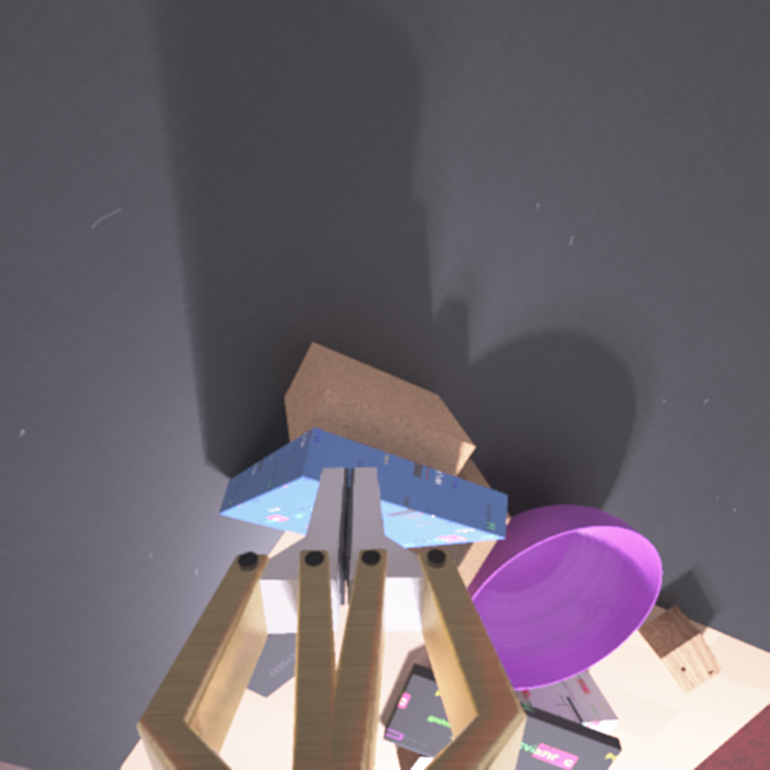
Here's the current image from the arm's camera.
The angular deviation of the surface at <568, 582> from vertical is 53°.
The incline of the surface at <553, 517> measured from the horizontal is 76°.
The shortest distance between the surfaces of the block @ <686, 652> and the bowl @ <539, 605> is 118 mm.
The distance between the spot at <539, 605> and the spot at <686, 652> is 172 mm.
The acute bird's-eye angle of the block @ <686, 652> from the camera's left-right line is 55°.
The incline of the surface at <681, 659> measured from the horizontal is 1°.
